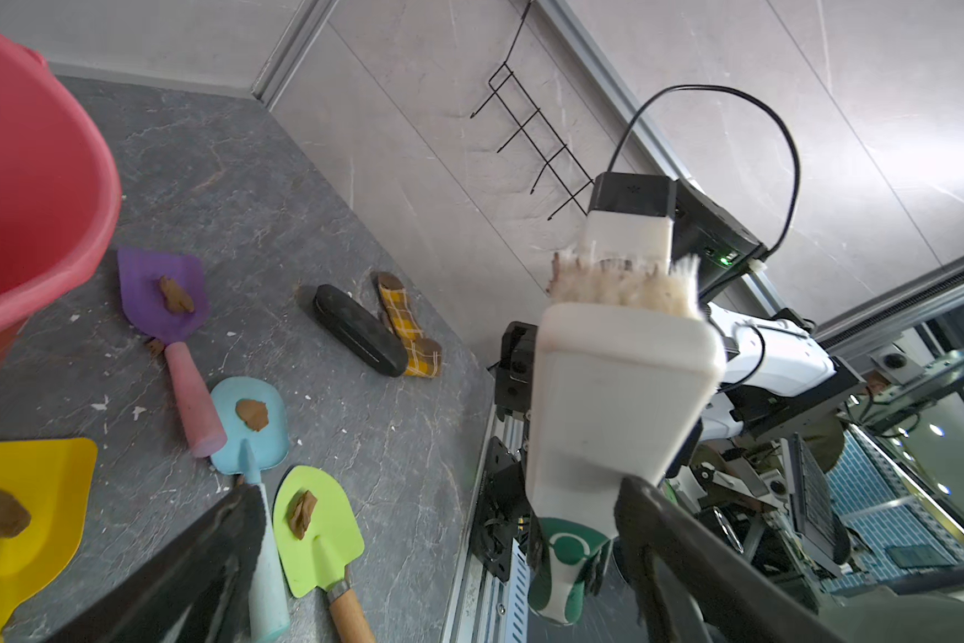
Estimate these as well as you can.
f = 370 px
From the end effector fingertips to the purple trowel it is 398 mm.
